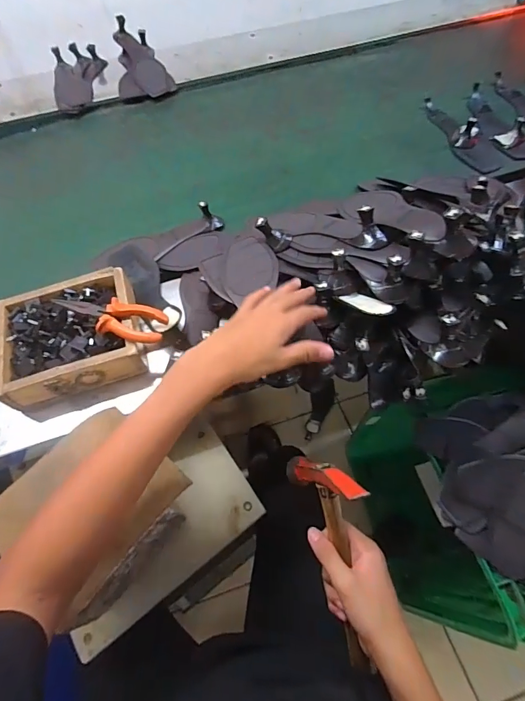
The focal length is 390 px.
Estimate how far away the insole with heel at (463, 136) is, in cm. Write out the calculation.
Edges: (430, 97), (485, 175)
Physical span ≈ 19.8 cm
Apparent span = √((485 - 430)² + (175 - 97)²) = 95 px
Distance = focal length · physical span / apparent span = 390 · 19.8 / 95 = 81.3 cm
